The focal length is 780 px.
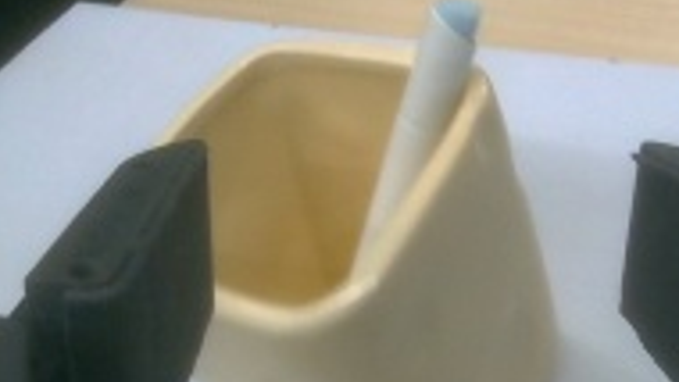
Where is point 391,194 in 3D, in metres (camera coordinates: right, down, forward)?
(0.013, 0.001, 0.187)

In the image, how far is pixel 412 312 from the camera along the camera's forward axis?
6.30 inches

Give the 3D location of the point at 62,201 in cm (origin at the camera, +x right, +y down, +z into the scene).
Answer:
(-14.0, 0.5, 39.7)

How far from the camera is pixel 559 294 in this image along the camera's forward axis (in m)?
0.264

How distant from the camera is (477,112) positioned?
0.560ft

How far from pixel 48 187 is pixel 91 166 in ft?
0.081

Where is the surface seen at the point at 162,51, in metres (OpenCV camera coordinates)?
(-0.108, -0.085, 0.472)

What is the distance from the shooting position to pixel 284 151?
235 mm

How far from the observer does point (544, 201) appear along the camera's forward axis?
29.4cm

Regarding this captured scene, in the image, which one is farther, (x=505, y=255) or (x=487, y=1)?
(x=487, y=1)

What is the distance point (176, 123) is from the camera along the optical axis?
209 millimetres

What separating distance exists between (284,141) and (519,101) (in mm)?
142

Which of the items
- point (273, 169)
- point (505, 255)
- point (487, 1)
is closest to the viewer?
point (505, 255)

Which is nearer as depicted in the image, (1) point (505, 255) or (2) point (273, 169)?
(1) point (505, 255)

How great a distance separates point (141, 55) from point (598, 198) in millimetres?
303

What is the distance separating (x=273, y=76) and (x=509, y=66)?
0.169 m

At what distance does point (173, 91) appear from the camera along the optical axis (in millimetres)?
435

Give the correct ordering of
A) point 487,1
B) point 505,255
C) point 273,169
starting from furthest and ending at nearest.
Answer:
point 487,1, point 273,169, point 505,255

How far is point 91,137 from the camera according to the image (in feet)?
1.408

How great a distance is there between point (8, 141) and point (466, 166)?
1.196 feet

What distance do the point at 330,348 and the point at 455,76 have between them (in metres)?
0.066

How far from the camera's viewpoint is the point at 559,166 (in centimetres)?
30.4

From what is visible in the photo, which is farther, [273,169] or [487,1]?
[487,1]
